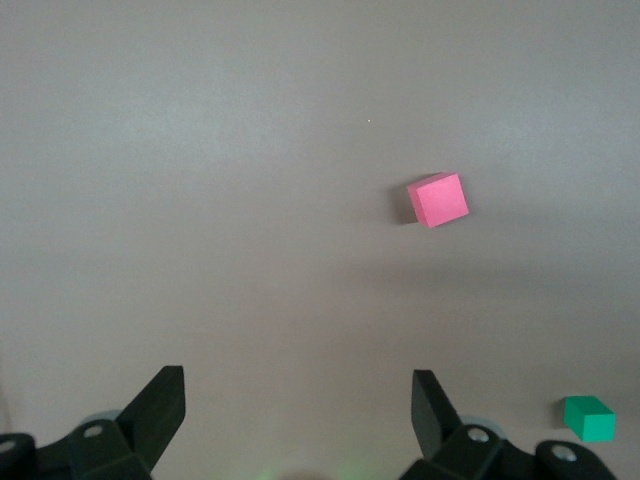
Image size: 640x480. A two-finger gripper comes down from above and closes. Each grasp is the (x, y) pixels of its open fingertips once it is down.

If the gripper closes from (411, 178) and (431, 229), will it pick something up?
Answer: Yes

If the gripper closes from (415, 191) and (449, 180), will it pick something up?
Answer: No

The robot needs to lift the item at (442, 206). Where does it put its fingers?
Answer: [[427, 171], [448, 224]]

